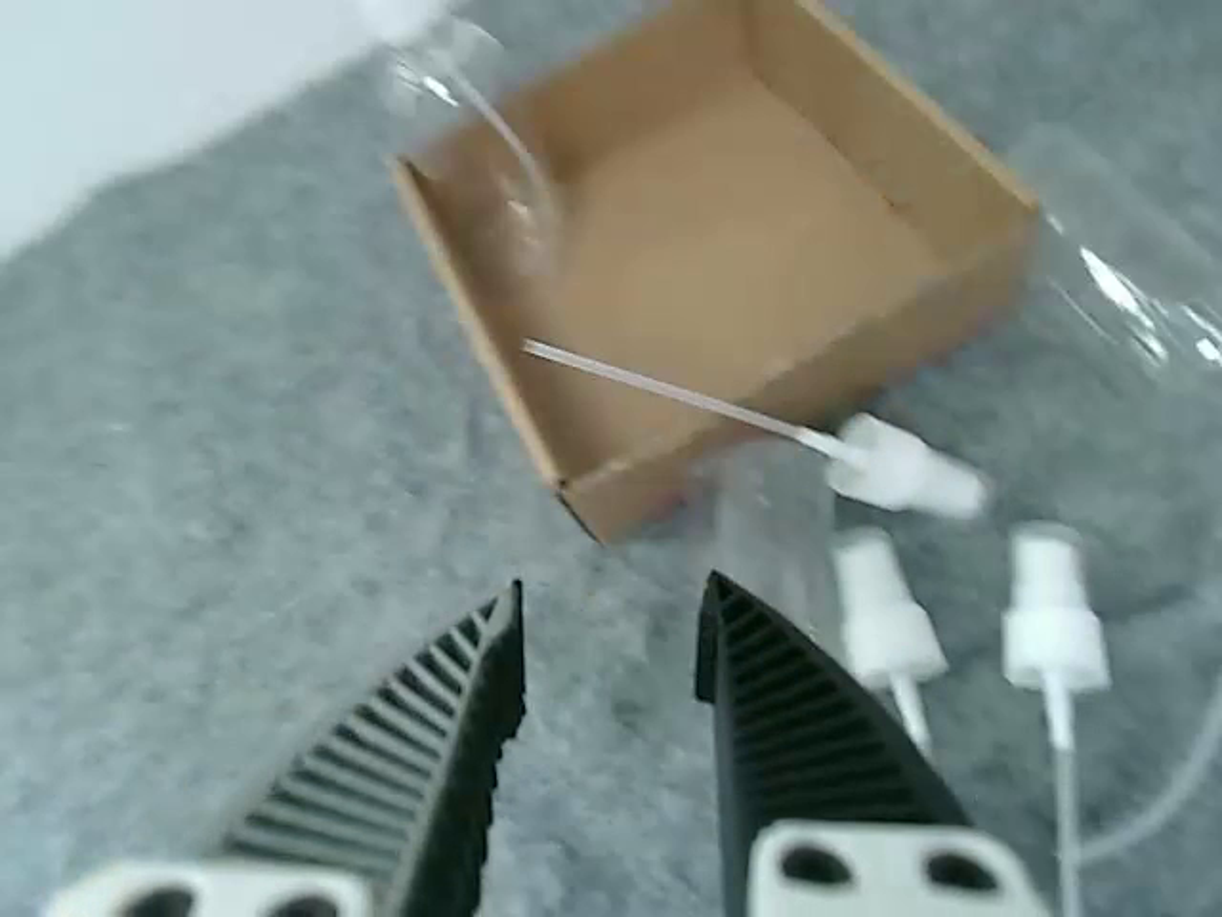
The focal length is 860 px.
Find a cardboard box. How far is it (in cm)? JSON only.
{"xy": [787, 230], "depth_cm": 31.2}
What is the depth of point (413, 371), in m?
0.331
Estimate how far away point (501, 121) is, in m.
0.285
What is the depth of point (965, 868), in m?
0.074
